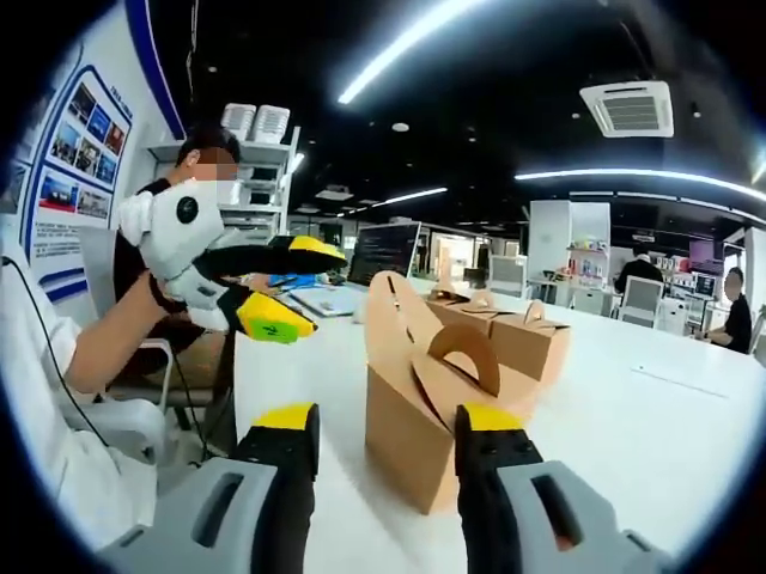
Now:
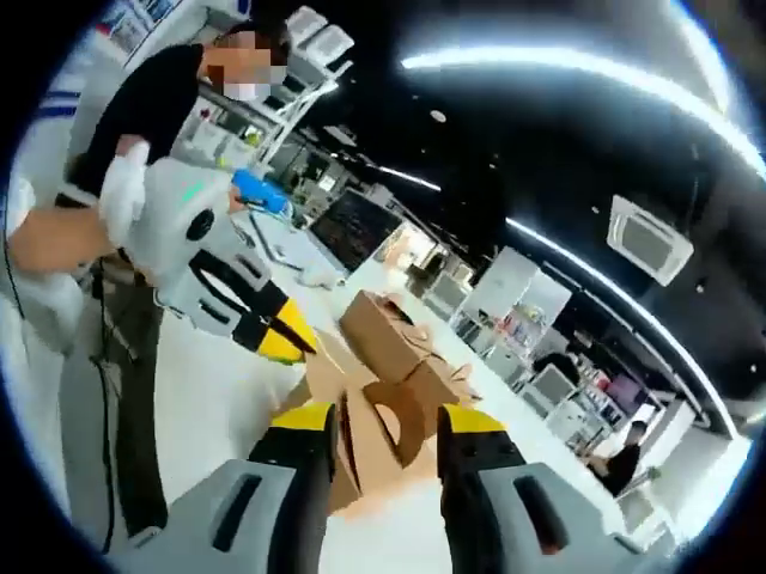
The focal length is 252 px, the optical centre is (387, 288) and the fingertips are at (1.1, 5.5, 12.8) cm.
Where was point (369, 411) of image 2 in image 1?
[439, 365]
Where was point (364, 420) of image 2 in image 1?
[435, 373]
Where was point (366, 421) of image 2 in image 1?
[438, 373]
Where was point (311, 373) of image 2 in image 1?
[375, 362]
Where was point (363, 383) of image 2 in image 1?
[427, 347]
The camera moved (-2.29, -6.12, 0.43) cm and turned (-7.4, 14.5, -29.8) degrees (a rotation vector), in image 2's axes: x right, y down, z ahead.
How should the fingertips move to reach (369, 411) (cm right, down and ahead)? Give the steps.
Match in image 1: (439, 365)
Lens distortion: too large to triangulate
Depth by eye ≈ 17.3 cm
Right of the camera ≈ -1.3 cm
Down from the camera ≈ 9.3 cm
From the fingertips = (right, down, depth) − fingertips = (-1.3, 9.3, 17.3) − (1.1, 5.5, 12.8) = (-2.4, 3.8, 4.5) cm
Between the fingers? no
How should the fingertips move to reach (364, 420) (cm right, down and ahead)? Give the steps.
Match in image 1: (435, 373)
Lens distortion: too large to triangulate
Depth by eye ≈ 16.1 cm
Right of the camera ≈ -1.6 cm
Down from the camera ≈ 9.4 cm
From the fingertips = (right, down, depth) − fingertips = (-1.6, 9.4, 16.1) − (1.1, 5.5, 12.8) = (-2.7, 3.9, 3.3) cm
Between the fingers? no
